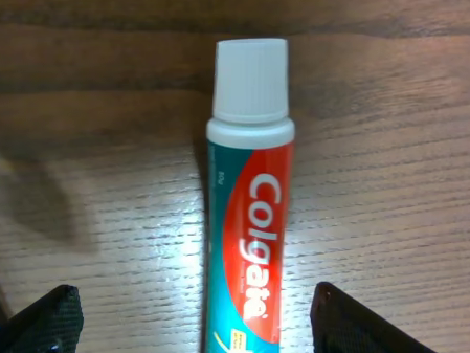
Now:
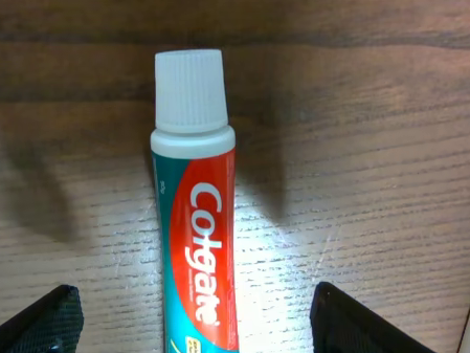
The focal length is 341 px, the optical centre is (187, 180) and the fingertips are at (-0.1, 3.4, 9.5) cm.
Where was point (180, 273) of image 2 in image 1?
[232, 265]
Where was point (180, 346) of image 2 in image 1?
[224, 338]
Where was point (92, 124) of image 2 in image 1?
[142, 113]
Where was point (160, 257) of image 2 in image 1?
[205, 249]
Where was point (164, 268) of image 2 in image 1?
[212, 260]
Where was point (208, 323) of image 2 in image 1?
[256, 315]
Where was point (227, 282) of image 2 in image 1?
[278, 274]
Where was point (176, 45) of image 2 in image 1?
[230, 34]
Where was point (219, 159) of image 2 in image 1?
[280, 150]
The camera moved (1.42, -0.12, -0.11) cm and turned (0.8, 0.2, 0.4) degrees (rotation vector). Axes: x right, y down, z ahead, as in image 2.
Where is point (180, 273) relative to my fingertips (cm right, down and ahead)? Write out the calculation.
Match in image 1: (232, 265)
Lens distortion: small
With the camera's turn undone = (232, 265) rotated by (-0.8, -0.2, -0.4) degrees = (232, 270)
Parallax in x = 232 − 180 = 52 px
Pixels from centre = 232 − 187 = 45 px
Depth = (focal length × move right − pixels from centre × move ahead) / parallax = (341 × 1.42 − 45 × (-0.11)) / 52 = (484.22 − (-4.95)) / 52 = 489.17 / 52 = 9.4 cm
Right of the camera = (x − centre x) × depth / focal length = (180 − 187) × 9.4 / 341 = -0.2 cm
Down from the camera = (y − centre y) × depth / focal length = (273 − 180) × 9.4 / 341 = 2.6 cm
Offset = (right, down, depth) − fingertips = (-0.2, 2.6, 9.4) − (-0.1, 3.4, 9.5) = (-0.1, -0.8, -0.1) cm
Between the fingers? yes
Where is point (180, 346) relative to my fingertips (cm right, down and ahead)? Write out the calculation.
Match in image 1: (224, 338)
Lens distortion: small
With the camera's turn undone = (224, 338) rotated by (-0.8, -0.2, -0.4) degrees = (224, 343)
Parallax in x = 224 − 180 = 44 px
Pixels from centre = 224 − 187 = 37 px
Depth = (focal length × move right − pixels from centre × move ahead) / parallax = (341 × 1.42 − 37 × (-0.11)) / 44 = (484.22 − (-4.07)) / 44 = 488.29 / 44 = 11.1 cm
Right of the camera = (x − centre x) × depth / focal length = (180 − 187) × 11.1 / 341 = -0.2 cm
Down from the camera = (y − centre y) × depth / focal length = (346 − 180) × 11.1 / 341 = 5.4 cm
Offset = (right, down, depth) − fingertips = (-0.2, 5.4, 11.1) − (-0.1, 3.4, 9.5) = (-0.1, 2.0, 1.6) cm
Between the fingers? no
